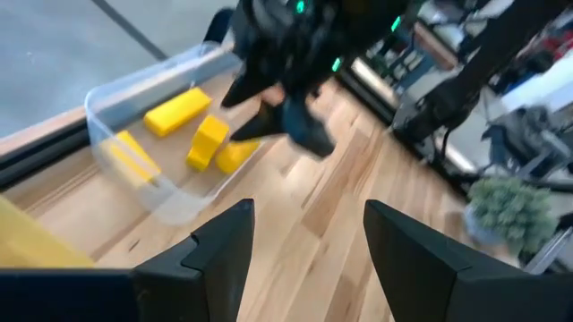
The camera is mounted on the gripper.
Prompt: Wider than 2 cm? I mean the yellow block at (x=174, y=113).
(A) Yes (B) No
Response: A

